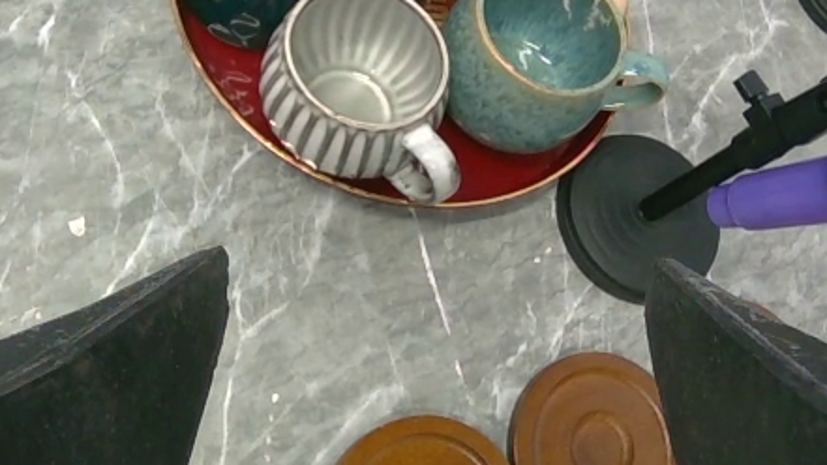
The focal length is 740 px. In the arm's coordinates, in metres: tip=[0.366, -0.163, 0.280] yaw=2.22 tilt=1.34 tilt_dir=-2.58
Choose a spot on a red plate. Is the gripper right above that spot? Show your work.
Red plate: pixel (494, 175)
Where the gripper would land: (286, 428)
Error right in the image ≈ 0.107 m
Error up in the image ≈ 0.155 m
Image right, in the arm's axes = (cos(yaw), sin(yaw)) = (cos(2.22), sin(2.22)) = (-0.605, 0.797)
Image up, in the arm's axes = (-sin(yaw), cos(yaw)) = (-0.797, -0.605)
Move = error right × image right + error up × image up = 0.107 × (-0.605, 0.797) + 0.155 × (-0.797, -0.605) = (-0.188, -0.008) m
New position = tip + move = (0.366, -0.163) + (-0.188, -0.008) = (0.178, -0.171) m
Length of the move = √((-0.188)² + (-0.008)²) = 0.188 m
Lined up (within 0.02 m)? 0.188 ≥ 0.02, so no
